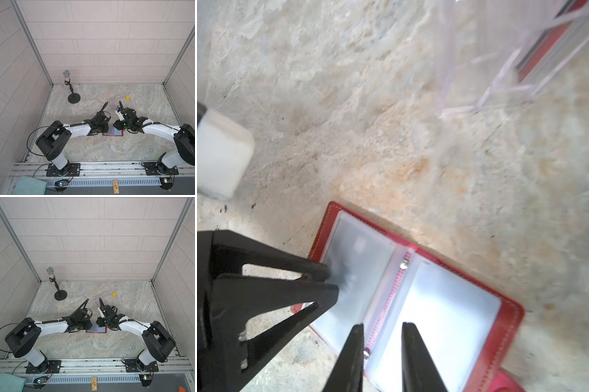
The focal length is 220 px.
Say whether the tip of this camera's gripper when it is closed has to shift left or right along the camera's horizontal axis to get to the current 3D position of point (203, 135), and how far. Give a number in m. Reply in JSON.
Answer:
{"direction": "left", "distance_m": 0.066}

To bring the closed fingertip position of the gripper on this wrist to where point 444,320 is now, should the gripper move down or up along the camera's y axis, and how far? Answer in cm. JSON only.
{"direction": "down", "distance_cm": 2.5}

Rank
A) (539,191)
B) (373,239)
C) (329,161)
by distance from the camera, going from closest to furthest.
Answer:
(539,191) → (373,239) → (329,161)

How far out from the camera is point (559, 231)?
138 mm

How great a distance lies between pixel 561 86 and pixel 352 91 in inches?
6.21

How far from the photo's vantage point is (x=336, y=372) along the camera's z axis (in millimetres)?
64

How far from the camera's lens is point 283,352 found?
0.196 meters

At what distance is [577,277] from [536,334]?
0.132 feet

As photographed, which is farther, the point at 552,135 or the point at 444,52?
the point at 444,52

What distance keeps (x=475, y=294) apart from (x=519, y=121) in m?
0.112

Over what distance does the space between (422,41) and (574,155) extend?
0.136 m

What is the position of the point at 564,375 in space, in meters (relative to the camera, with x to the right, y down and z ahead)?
(0.100, 0.098, 0.126)

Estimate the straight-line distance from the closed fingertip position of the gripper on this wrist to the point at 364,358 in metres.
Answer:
0.099

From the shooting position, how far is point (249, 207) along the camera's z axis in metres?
0.237

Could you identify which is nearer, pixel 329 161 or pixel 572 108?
pixel 572 108

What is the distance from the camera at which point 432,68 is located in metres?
0.183

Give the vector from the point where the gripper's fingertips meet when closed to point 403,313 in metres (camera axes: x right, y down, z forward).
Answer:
(0.013, 0.026, 0.070)

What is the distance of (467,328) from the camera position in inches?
5.77

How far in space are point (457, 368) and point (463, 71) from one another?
7.79 inches

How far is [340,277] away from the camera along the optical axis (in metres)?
0.183

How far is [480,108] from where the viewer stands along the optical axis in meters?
0.165

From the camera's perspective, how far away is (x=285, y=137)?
0.760 feet

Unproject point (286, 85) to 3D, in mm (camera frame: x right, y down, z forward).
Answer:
(-116, -111, 241)

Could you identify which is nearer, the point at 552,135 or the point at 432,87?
the point at 552,135

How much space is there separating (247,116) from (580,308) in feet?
1.129

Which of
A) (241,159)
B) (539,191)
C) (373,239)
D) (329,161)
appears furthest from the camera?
(329,161)

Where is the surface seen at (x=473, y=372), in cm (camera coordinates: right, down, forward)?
(5.4, 10.9, 14.1)
